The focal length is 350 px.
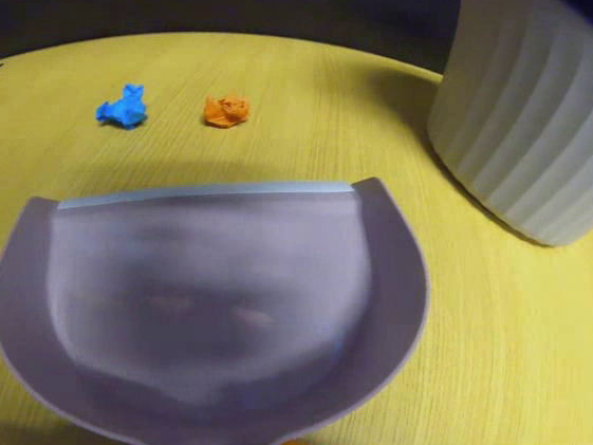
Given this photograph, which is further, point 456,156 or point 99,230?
point 456,156

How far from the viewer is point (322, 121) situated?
0.956 feet

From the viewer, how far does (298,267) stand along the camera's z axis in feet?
0.569

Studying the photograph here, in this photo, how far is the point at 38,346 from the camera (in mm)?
107

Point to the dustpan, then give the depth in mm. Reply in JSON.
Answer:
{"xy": [211, 293], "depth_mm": 158}

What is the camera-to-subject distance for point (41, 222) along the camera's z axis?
151 mm

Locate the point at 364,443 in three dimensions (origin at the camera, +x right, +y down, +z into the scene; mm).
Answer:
(39, 112, 125)

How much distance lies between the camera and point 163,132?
0.828 ft

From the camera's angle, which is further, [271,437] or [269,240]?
[269,240]

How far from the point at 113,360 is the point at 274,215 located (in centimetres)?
12.0

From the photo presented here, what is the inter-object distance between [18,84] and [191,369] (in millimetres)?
488

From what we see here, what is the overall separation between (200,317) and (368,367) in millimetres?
83

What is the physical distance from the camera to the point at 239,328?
151 millimetres

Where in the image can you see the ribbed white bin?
(540,134)

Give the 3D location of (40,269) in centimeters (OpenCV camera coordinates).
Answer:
(-13.1, 2.2, 13.8)

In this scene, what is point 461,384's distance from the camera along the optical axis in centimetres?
15.3

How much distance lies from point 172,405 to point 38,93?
41.5cm

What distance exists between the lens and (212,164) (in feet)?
0.762

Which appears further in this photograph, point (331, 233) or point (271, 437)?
point (331, 233)
